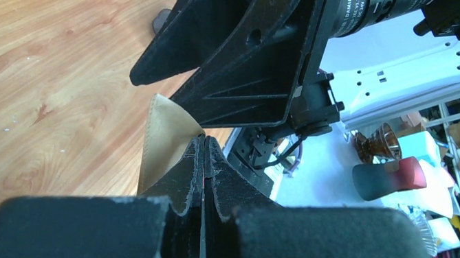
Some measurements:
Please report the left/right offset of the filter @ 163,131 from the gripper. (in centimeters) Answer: About 1.9 centimeters to the left, I think.
